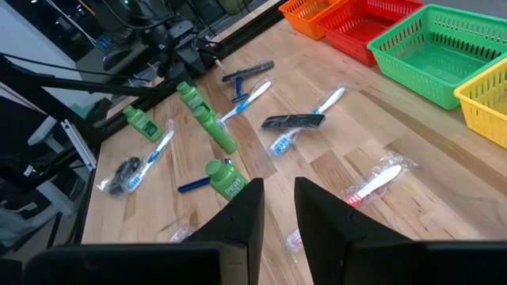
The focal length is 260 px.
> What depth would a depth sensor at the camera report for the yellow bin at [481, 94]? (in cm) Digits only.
27.9
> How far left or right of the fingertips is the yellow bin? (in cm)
right: 23.4
